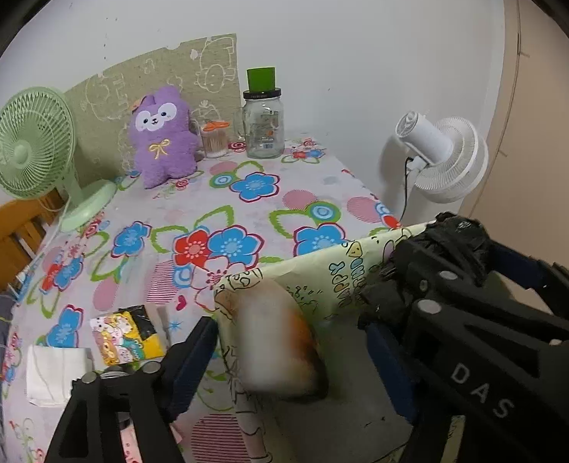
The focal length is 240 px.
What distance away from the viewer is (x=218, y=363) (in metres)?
0.181

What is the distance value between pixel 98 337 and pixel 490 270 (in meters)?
0.327

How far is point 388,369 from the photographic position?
7.1 centimetres

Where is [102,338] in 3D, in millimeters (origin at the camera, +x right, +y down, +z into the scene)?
(-176, 95, 158)

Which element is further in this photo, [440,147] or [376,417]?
[440,147]

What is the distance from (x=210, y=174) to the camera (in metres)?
0.432

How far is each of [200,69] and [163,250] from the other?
415mm

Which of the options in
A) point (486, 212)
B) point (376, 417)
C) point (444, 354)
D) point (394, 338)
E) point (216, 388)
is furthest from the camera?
point (486, 212)

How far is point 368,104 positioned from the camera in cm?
58.8

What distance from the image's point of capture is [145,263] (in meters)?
0.272

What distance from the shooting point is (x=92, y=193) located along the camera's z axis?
0.400 metres

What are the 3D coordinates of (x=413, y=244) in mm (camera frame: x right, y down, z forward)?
(66, 5, 109)

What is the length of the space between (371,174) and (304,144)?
353mm

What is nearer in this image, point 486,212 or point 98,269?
point 98,269

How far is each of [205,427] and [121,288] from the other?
19.9 centimetres

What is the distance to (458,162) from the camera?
484 mm

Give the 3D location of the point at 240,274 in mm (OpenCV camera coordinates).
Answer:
(-25, 24, 130)

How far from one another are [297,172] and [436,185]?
0.412 meters

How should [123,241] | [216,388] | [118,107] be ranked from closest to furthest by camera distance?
[216,388], [123,241], [118,107]

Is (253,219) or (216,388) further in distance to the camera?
(253,219)

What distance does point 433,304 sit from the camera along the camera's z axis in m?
0.058

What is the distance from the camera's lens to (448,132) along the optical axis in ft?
1.719

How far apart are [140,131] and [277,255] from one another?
0.377 meters
